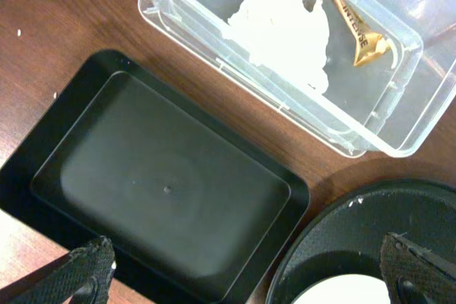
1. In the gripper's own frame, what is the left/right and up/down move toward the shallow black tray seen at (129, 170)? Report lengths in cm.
left by 13.3 cm and down by 8.0 cm
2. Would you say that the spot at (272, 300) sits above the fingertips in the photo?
no
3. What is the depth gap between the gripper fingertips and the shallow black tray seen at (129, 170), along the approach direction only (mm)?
194 mm
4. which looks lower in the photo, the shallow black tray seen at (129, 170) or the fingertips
the fingertips
